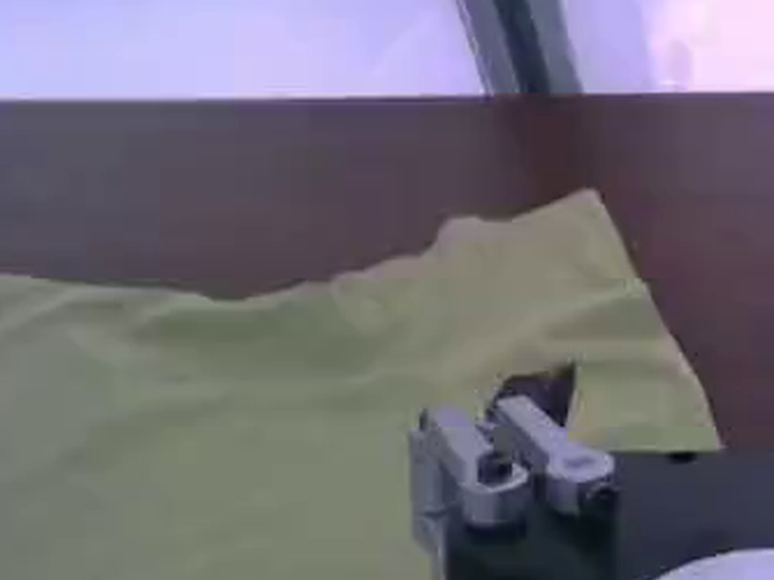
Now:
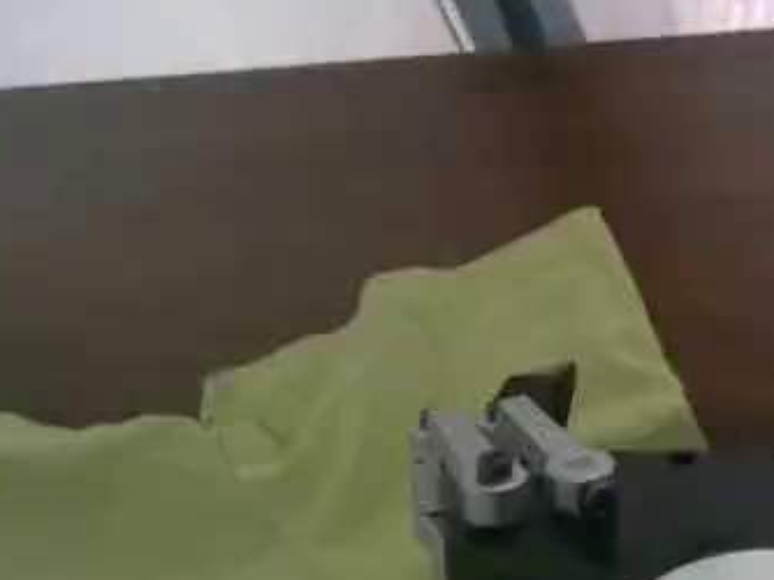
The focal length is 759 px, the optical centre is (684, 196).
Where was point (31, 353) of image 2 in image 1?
[213, 247]
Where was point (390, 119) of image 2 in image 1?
[457, 119]
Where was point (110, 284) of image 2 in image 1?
[262, 210]
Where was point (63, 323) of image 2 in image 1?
[233, 231]
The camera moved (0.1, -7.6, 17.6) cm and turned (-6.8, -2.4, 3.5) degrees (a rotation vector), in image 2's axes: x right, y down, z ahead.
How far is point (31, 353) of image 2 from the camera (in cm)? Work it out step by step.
Match in image 1: (213, 247)
Lens distortion: too large to triangulate
Estimated depth: about 32.8 cm
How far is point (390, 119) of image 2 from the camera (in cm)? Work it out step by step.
Match in image 1: (457, 119)
Lens distortion: small
Corrected for the turn = (457, 119) rotated by (6.8, 2.4, -3.5) degrees = (480, 41)
Parallax in x = 480 - 390 = 90 px
Pixels from centre = 480 - 684 = -204 px
Depth = (focal length * move right - pixels from centre * move ahead) / parallax = (759 * 0.1 - (-204) * 17.6) / 90 = (75.9 - (-3590.4)) / 90 = 3666.3 / 90 = 40.7 cm
